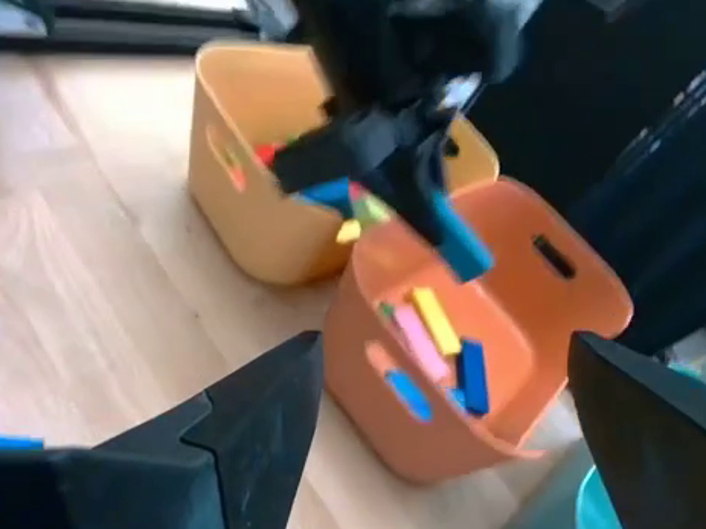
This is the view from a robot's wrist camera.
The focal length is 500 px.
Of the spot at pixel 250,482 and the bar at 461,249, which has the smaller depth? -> The spot at pixel 250,482.
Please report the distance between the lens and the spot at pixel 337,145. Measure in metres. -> About 0.210 m.
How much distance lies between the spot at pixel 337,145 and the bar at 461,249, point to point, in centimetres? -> About 12.9 cm.
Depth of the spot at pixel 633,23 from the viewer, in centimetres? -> About 109.9 cm.
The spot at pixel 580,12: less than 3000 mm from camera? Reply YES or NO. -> YES.
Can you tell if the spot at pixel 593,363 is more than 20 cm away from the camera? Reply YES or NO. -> NO.
